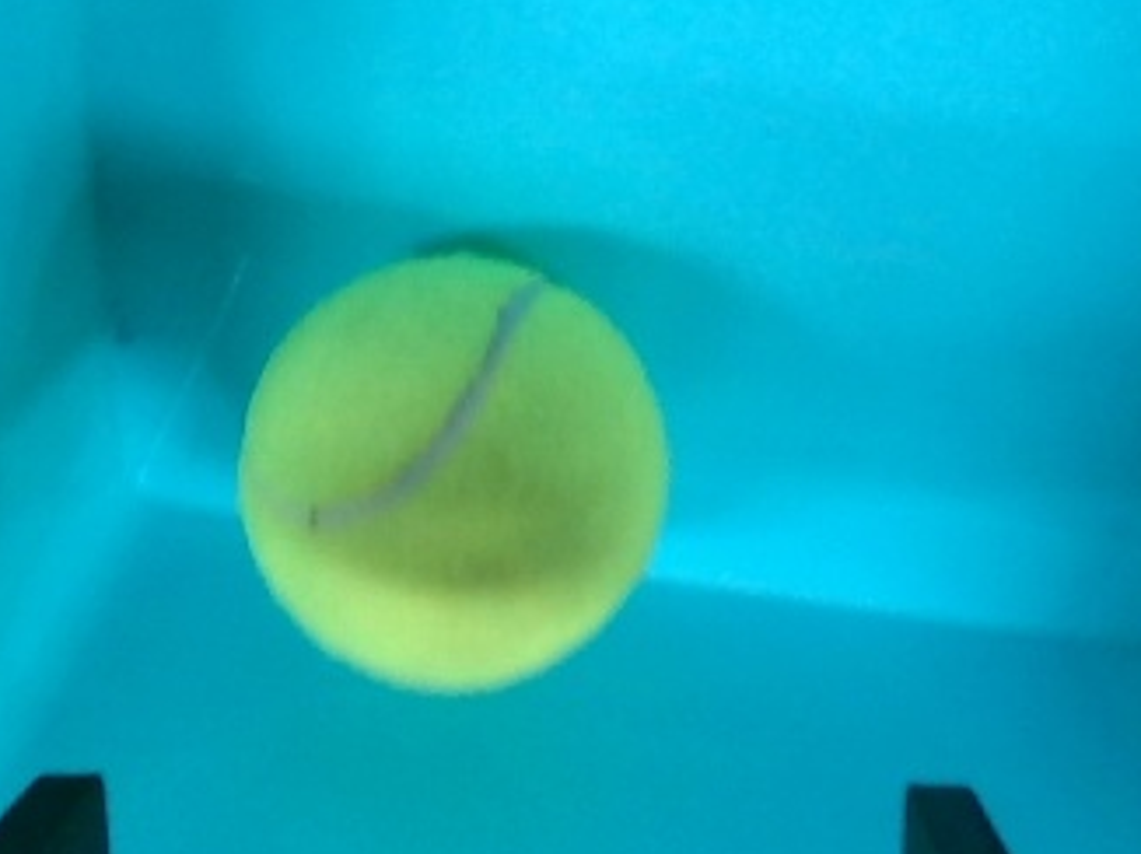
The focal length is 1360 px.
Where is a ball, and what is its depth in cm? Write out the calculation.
Position in the image: (453, 446)
Edges: (261, 569), (646, 376)
Size in the image = sqrt((646 - 261)^2 + (569 - 376)^2) = 431 px
True size ≈ 6.4 cm
Distance = focal length * true size / size in the image = 1360 * 6.4 / 431 = 20.2 cm
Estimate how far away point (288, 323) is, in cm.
23.5
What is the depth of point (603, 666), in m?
0.255
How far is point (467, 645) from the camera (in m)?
0.197
